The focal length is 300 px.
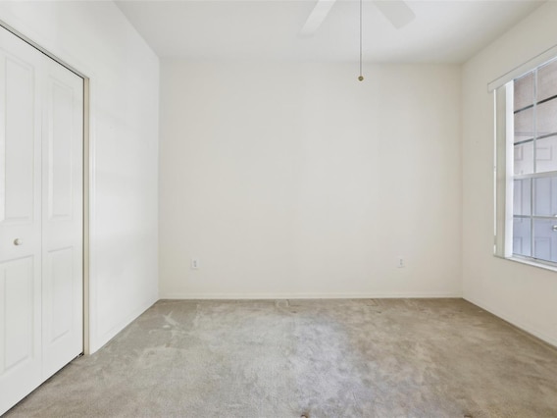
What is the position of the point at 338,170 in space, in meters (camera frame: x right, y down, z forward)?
(0.72, -0.46, 3.63)

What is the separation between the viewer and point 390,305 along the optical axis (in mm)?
3341

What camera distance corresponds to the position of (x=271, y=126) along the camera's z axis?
3599 millimetres

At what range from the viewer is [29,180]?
180 centimetres

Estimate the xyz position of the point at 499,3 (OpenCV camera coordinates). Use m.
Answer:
(1.82, -1.69, 2.48)

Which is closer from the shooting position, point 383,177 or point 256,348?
point 256,348

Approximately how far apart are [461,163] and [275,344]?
9.84 feet

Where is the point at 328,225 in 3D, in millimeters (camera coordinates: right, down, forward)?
(596, 193, 3641)

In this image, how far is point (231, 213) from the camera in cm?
361

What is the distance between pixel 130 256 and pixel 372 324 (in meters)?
2.36

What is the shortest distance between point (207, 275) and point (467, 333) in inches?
106

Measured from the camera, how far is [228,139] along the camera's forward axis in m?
3.59

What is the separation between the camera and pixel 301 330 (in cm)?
271

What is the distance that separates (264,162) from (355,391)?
2.51 m

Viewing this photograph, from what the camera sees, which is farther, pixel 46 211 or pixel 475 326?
pixel 475 326

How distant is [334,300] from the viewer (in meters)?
3.53

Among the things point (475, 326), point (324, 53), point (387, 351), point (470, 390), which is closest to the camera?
point (470, 390)

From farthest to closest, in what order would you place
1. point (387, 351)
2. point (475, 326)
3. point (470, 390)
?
point (475, 326) > point (387, 351) > point (470, 390)

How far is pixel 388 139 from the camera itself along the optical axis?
11.9ft

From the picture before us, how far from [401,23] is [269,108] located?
5.79 ft

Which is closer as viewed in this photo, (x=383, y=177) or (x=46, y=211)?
(x=46, y=211)

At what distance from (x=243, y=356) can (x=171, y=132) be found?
8.47 ft

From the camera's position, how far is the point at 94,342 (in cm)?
233
